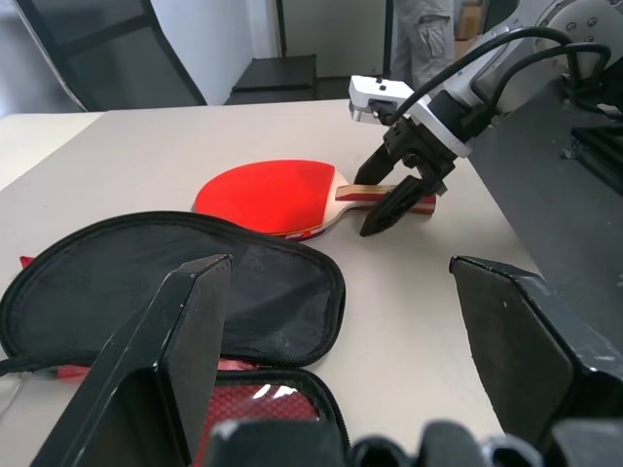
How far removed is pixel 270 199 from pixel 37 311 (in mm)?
227

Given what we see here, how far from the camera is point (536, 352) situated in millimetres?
66

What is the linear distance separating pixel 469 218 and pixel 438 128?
0.374ft

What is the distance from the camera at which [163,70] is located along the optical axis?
0.927 metres

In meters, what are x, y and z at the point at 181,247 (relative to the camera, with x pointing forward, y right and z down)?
(0.351, -0.117, 0.009)

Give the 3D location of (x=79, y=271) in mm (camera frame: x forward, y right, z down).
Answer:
(331, -199, 30)

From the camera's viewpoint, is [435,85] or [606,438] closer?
[606,438]

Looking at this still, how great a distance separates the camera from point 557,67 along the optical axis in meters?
0.264

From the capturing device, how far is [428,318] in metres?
0.281

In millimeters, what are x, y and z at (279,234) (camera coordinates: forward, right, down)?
(362, -28, -2)

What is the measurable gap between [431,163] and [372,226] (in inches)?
2.95

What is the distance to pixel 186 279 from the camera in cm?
7.6

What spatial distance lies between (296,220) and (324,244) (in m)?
0.043

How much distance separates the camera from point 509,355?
0.074 meters

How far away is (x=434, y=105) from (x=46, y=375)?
34.3 cm

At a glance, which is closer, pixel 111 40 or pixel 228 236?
pixel 228 236

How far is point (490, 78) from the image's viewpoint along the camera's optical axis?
278 millimetres

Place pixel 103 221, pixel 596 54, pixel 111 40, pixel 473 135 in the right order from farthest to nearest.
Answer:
pixel 111 40
pixel 103 221
pixel 473 135
pixel 596 54

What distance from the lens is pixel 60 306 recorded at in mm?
299

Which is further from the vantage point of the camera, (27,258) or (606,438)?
(27,258)

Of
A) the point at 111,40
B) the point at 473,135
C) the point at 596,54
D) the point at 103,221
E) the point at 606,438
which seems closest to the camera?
the point at 606,438

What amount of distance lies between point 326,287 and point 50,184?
410 millimetres

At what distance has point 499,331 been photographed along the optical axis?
0.078 m
